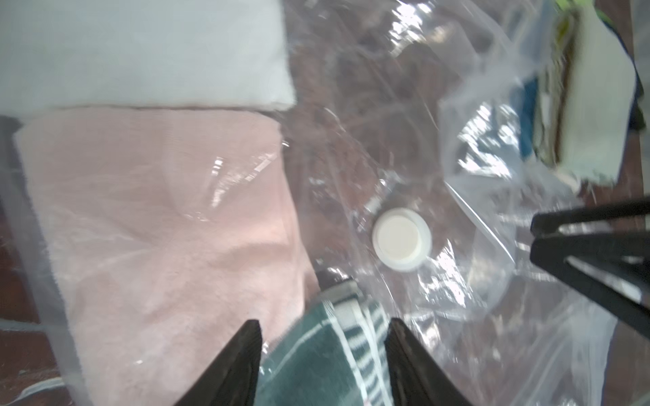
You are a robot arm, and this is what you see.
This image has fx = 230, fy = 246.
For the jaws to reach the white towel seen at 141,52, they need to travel 138 mm to the left, 105 mm up and 138 mm forward.
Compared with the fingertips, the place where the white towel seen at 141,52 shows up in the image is higher.
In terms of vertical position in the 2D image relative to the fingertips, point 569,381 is further down.
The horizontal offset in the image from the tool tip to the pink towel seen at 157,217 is 126 mm to the left.
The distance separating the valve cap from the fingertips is 174 mm.
